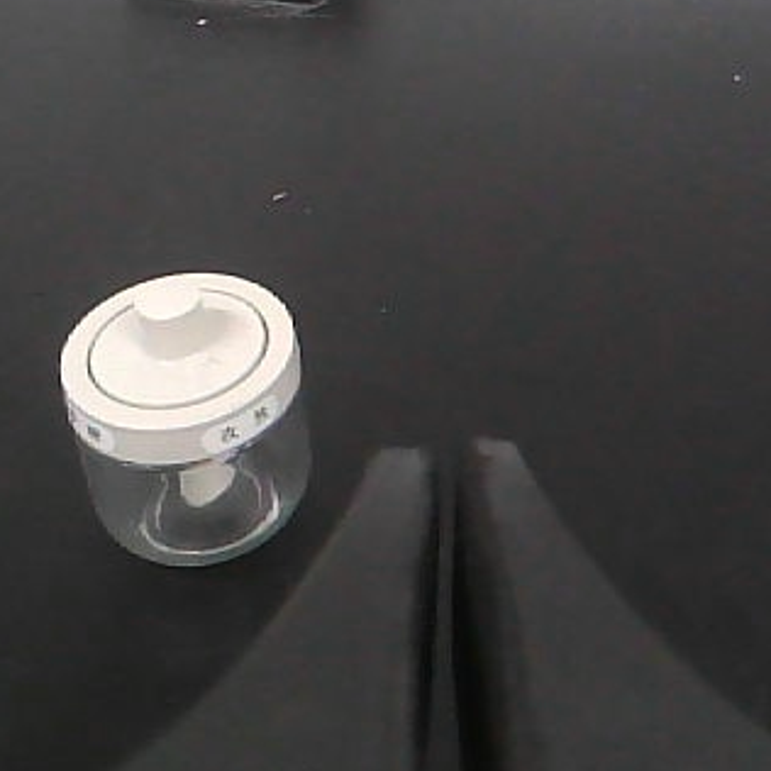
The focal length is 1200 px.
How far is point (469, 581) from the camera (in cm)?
10.5
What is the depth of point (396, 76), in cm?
72.6
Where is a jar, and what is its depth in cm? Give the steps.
Position in the image: (181, 369)
Endpoints: (160, 280), (222, 558)
Size in pixels = sqrt((222 - 160)**2 + (558 - 280)**2) = 285 px
Actual size ~ 10.1 cm
Depth = focal length * actual size / size in pixels = 1200 * 10.1 / 285 = 42.5 cm
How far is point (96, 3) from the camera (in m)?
0.816
